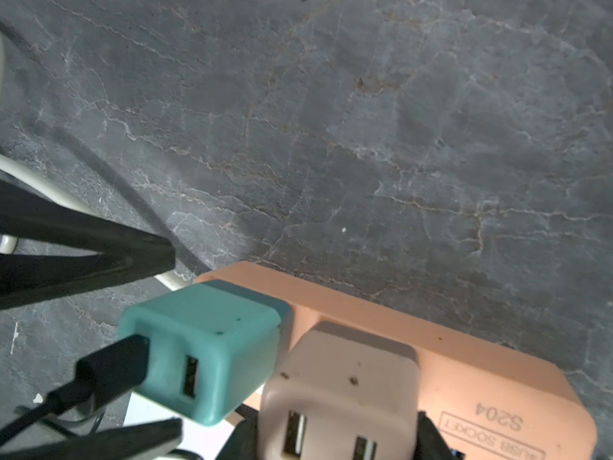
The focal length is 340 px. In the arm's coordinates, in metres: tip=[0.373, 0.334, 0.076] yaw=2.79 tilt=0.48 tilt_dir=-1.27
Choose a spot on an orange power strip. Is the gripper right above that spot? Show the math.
Orange power strip: pixel (501, 402)
Where the gripper would land: (336, 435)
Offset right in the image: about 0.046 m
Offset up in the image: about 0.002 m
Image right, in the arm's axes = (cos(yaw), sin(yaw)) = (cos(2.79), sin(2.79)) = (-0.939, 0.344)
Image up, in the arm's axes = (-sin(yaw), cos(yaw)) = (-0.344, -0.939)
Move = offset right * image right + offset up * image up = 0.046 * (-0.939, 0.344) + 0.002 * (-0.344, -0.939) = (-0.044, 0.014) m
New position = tip + move = (0.373, 0.334) + (-0.044, 0.014) = (0.329, 0.348) m
Length of the move = sqrt((-0.044)^2 + 0.014^2) = 0.046 m
Lined up (within 0.02 m)? 0.046 >= 0.02, so no
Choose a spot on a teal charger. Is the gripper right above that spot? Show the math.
Teal charger: pixel (215, 327)
Where the gripper would land: (336, 435)
Offset right in the image: about -0.037 m
Offset up in the image: about 0.027 m
Image right, in the arm's axes = (cos(yaw), sin(yaw)) = (cos(2.79), sin(2.79)) = (-0.939, 0.344)
Image up, in the arm's axes = (-sin(yaw), cos(yaw)) = (-0.344, -0.939)
Move = offset right * image right + offset up * image up = -0.037 * (-0.939, 0.344) + 0.027 * (-0.344, -0.939) = (0.025, -0.038) m
New position = tip + move = (0.373, 0.334) + (0.025, -0.038) = (0.398, 0.296) m
Length of the move = sqrt(0.025^2 + (-0.038)^2) = 0.045 m
Lined up (within 0.02 m)? 0.045 >= 0.02, so no
